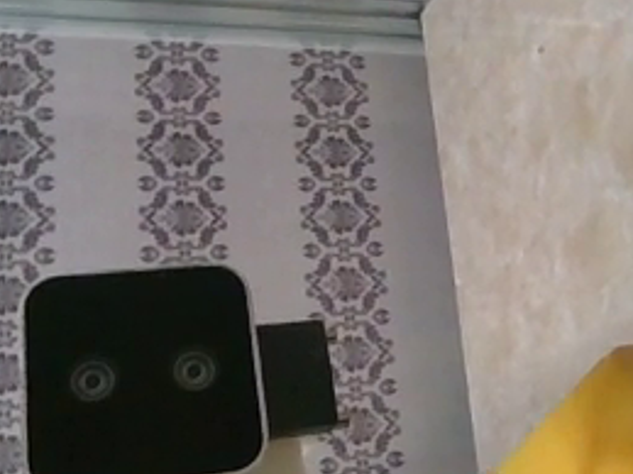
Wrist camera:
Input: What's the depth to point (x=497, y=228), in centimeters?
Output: 67.9 centimeters
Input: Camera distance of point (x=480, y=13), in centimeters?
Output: 70.2 centimeters
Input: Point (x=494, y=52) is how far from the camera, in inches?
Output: 26.7 inches
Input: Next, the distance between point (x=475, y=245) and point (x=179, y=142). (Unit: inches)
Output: 10.7 inches
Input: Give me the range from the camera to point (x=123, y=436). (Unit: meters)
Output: 0.179 meters
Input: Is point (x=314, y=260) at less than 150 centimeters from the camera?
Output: yep
